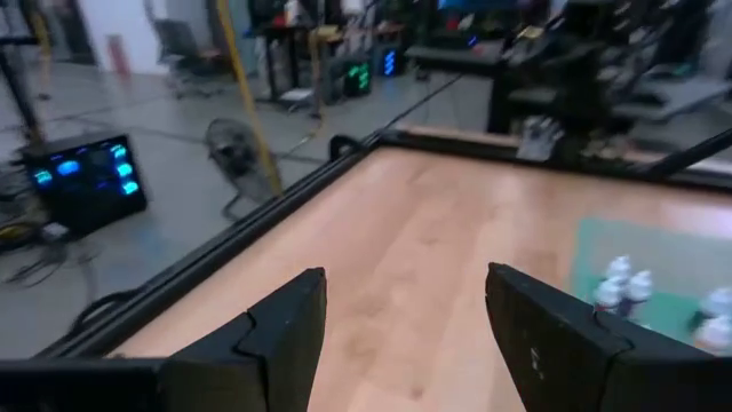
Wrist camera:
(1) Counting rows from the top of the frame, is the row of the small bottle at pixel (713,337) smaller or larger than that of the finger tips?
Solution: larger
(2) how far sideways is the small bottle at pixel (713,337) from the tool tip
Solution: 26.0 centimetres right
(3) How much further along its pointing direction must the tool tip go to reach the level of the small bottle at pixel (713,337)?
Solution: 14.2 centimetres
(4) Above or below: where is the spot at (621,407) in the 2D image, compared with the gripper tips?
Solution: below
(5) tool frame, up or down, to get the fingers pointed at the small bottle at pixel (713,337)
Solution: down
